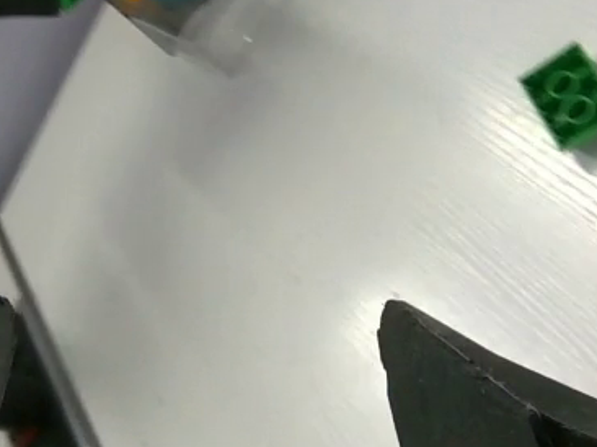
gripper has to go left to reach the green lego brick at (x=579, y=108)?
No

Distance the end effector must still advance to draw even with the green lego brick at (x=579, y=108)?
About 16.7cm, forward only.

